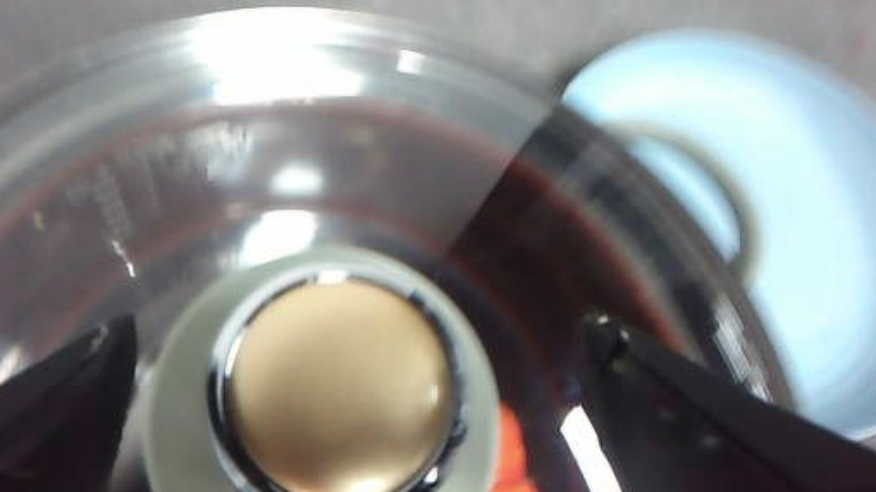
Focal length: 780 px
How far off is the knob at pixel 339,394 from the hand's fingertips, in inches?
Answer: 0.4 in
